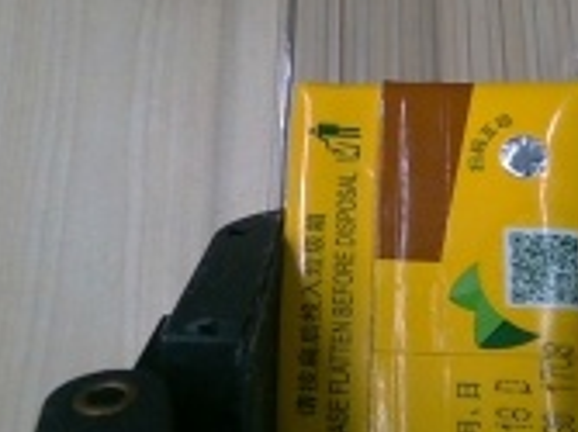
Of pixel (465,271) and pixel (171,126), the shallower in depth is pixel (465,271).
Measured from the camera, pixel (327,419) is 2.9 inches away.
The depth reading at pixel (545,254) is 3.0 inches.
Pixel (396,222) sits 3.1 inches from the camera.
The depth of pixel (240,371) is 2.5 inches.
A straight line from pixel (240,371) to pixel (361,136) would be 1.2 inches long.
